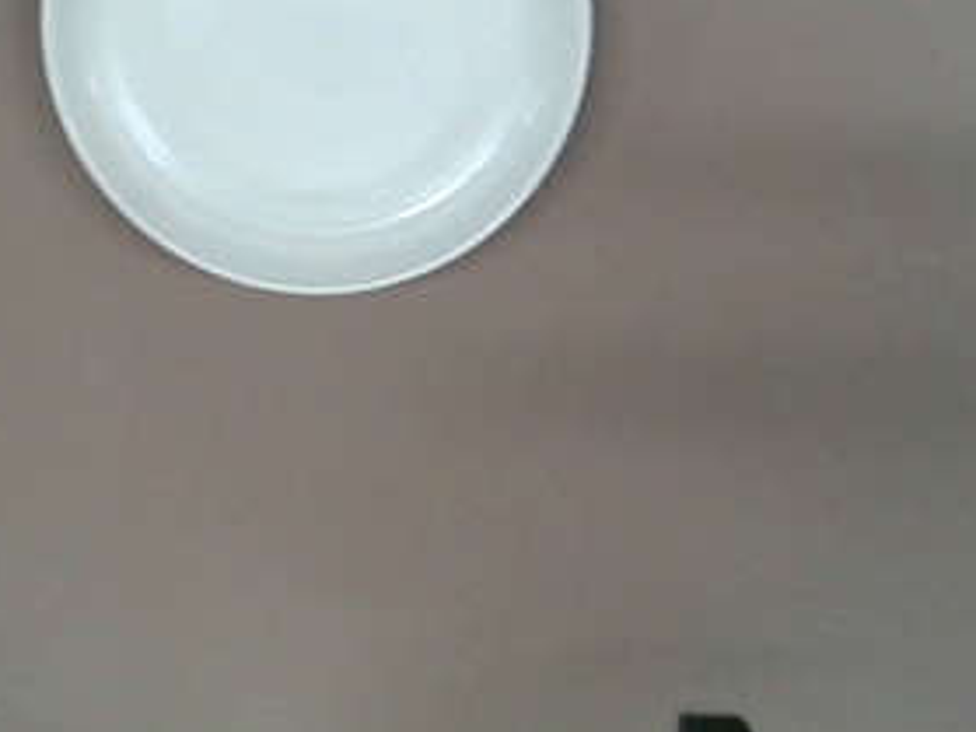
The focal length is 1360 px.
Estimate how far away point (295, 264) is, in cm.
53.0
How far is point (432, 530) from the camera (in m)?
0.588
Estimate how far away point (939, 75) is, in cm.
52.4
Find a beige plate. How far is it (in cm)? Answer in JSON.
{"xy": [320, 19], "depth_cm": 51.1}
